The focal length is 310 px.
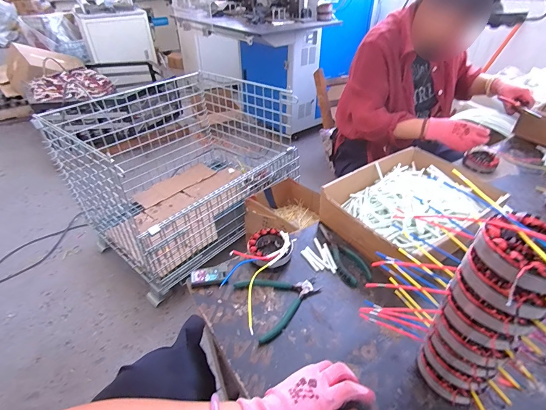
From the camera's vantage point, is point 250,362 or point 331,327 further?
point 331,327

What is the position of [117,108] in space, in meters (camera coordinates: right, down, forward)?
(-0.706, -0.440, 1.406)

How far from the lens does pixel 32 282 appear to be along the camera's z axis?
1.284 meters

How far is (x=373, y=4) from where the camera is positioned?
2.001 metres

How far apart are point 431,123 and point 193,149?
49.12 inches

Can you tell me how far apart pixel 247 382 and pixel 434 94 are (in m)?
1.026

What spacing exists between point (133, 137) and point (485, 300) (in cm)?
152.3

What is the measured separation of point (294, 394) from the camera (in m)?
0.385

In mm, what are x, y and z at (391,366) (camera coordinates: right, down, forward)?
(175, 237, 455)

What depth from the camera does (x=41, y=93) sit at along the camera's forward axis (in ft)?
6.864

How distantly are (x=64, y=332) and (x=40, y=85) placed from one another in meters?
1.897

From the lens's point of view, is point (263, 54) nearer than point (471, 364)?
No

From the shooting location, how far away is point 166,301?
3.900 ft

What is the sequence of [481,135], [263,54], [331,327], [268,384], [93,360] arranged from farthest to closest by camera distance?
[263,54] → [93,360] → [481,135] → [331,327] → [268,384]

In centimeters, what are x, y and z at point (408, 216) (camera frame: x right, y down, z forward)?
(28.2, 2.5, 64.7)

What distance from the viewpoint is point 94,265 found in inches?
53.39

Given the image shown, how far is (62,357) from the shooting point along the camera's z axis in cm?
104.9

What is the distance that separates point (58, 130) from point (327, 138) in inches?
39.63

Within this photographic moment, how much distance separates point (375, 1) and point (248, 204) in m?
1.705

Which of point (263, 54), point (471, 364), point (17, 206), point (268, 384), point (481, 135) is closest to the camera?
point (471, 364)

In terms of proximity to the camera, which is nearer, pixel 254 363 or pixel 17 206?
pixel 254 363

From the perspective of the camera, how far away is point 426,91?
1013 mm

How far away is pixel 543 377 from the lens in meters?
0.443
